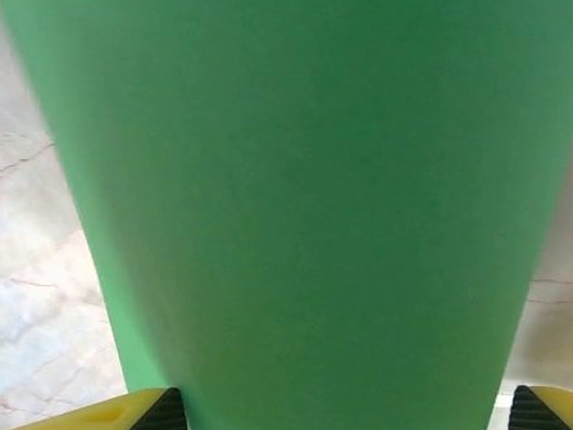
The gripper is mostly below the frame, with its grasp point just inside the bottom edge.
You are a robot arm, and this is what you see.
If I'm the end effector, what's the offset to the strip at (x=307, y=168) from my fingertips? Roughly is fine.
Left by 0 inches; up by 2 inches; forward by 0 inches.
